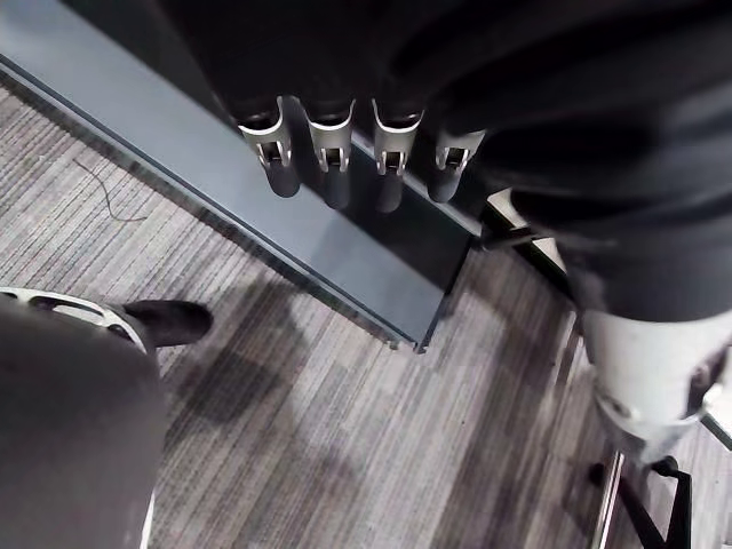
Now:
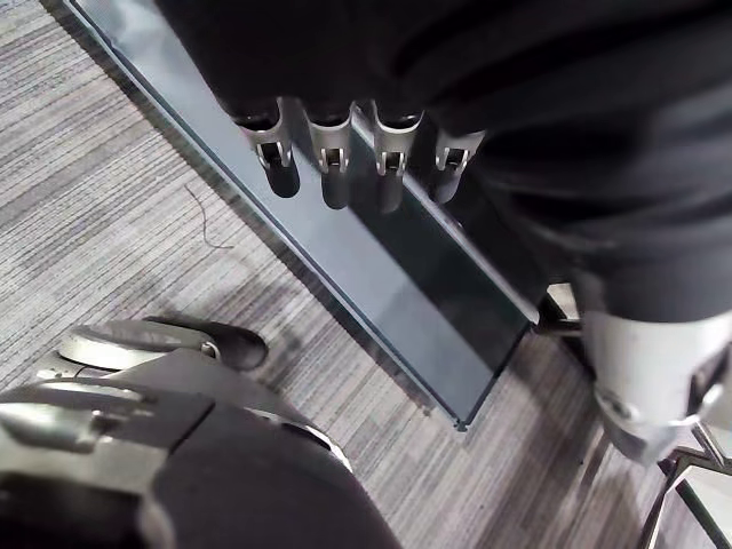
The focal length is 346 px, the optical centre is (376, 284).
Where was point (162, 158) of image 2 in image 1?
[41, 134]
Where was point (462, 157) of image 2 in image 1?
on the gripper
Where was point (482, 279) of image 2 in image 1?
[416, 200]
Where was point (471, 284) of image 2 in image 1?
[406, 206]
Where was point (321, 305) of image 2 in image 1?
[261, 263]
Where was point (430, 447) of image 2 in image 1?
[402, 379]
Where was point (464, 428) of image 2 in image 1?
[423, 349]
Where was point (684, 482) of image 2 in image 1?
hidden
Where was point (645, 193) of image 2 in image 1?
on the gripper
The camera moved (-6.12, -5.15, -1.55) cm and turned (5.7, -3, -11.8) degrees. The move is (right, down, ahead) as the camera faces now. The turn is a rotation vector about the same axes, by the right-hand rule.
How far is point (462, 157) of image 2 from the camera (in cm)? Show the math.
In image 1: it moves with the camera, so can't triangulate
Depth by eye ≈ 12.9 cm
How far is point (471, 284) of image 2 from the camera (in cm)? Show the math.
In image 1: (406, 206)
Lens distortion: small
With the camera's turn undone = (406, 206) rotated by (-5.7, 3, 11.8) degrees = (435, 250)
Parallax in x = 435 - 471 = -36 px
Pixels from centre = 435 - 376 = 59 px
Depth = (focal length × move right - pixels from centre × move ahead) / parallax = (346 × (-6.12) - 59 × (-1.55)) / (-36) = (-2117.52 - (-91.45)) / (-36) = -2026.07 / (-36) = 56.3 cm
